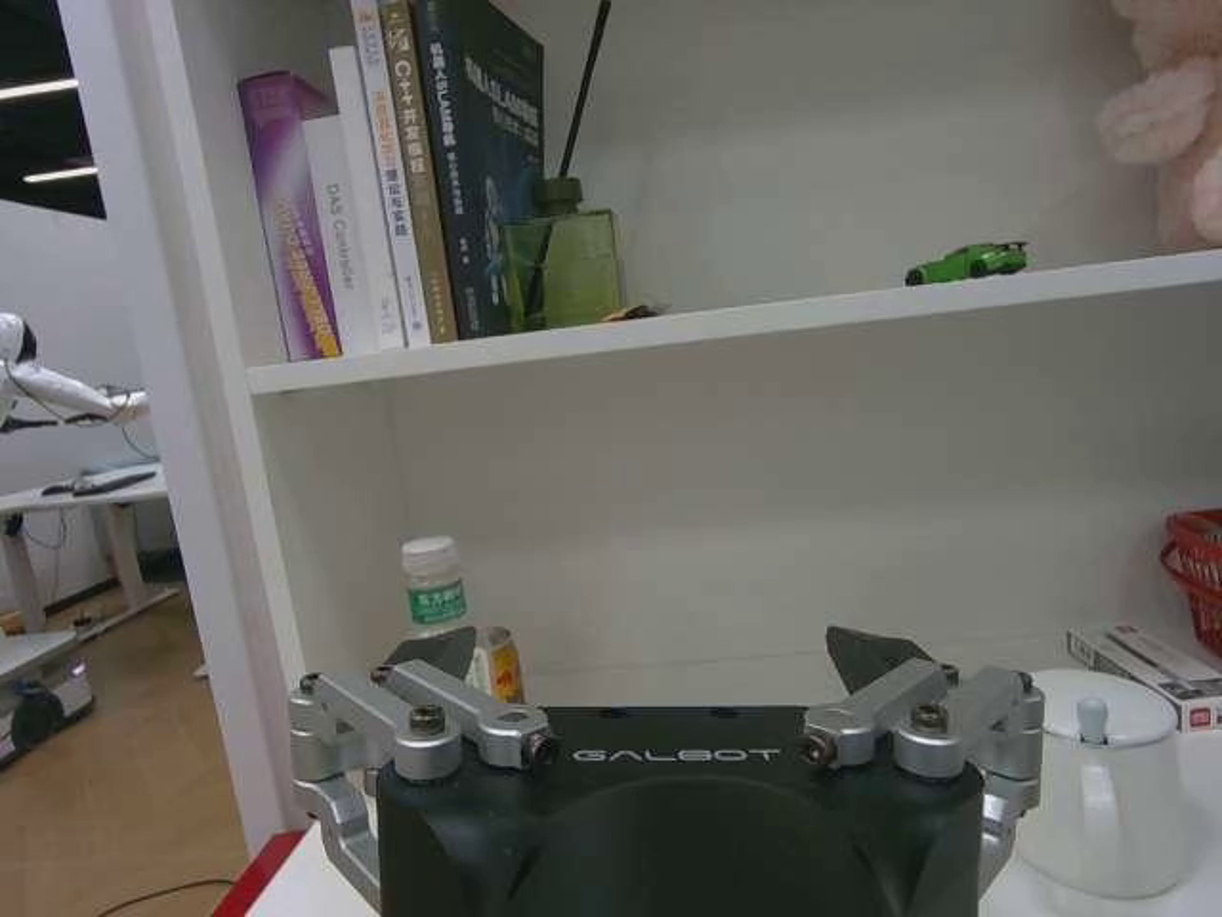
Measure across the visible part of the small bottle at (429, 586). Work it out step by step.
Actual span ≈ 4.0 cm
Endpoints: (407, 589), (462, 582)
Apparent span = √((462 - 407)² + (589 - 582)²) = 55 px
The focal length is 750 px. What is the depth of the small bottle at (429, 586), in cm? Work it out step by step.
Distance from the camera = focal length × actual span / apparent span = 750 × 4.0 / 55 = 54.5 cm
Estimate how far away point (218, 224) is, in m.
0.497
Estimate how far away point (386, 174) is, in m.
0.530
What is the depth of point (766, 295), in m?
0.700
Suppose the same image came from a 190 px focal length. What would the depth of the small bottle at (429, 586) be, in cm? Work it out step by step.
Distance from the camera = focal length × actual span / apparent span = 190 × 4.0 / 55 = 13.8 cm
